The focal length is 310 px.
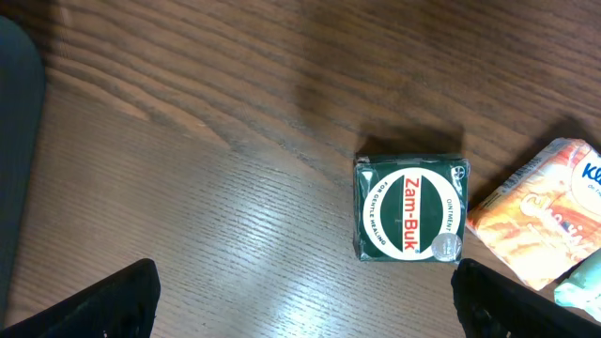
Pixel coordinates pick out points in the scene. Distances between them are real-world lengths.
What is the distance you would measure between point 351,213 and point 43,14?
0.808 ft

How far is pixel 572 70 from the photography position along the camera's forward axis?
0.175 metres

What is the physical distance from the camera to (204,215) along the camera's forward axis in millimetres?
217

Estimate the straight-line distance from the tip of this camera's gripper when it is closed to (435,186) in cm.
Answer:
10.9

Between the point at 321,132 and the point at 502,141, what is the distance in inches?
4.40

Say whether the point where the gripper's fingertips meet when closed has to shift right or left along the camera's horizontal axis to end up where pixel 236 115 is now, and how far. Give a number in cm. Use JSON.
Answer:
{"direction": "left", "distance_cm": 4.3}

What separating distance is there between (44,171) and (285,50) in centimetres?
20.0

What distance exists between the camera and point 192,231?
221 mm

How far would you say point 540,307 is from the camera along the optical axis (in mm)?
65

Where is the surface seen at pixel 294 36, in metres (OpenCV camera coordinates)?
(-0.005, -0.083, 0.188)

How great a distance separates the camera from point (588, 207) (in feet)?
0.525

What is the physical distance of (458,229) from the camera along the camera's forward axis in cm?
17.3

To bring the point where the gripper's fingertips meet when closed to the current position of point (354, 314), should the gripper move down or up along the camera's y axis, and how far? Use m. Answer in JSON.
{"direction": "down", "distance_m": 0.070}

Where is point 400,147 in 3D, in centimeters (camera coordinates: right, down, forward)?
(6.2, -1.4, 19.4)

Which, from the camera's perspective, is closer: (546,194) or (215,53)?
(546,194)

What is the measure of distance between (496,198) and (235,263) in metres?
0.176

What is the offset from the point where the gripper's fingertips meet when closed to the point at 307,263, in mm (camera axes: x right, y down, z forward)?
(4, 32, 120)

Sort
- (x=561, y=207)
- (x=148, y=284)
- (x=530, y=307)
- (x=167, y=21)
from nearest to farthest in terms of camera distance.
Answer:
(x=530, y=307), (x=148, y=284), (x=561, y=207), (x=167, y=21)

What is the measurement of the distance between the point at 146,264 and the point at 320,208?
0.129 meters

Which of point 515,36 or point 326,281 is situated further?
point 326,281

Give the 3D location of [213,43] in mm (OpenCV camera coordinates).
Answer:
(-57, -81, 194)

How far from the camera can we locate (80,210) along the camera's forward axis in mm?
228

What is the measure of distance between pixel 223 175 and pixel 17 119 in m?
0.137

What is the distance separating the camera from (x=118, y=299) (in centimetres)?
7.9

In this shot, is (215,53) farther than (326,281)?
No

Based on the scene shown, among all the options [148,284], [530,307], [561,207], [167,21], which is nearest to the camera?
[530,307]

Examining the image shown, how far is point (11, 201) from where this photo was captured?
0.720ft
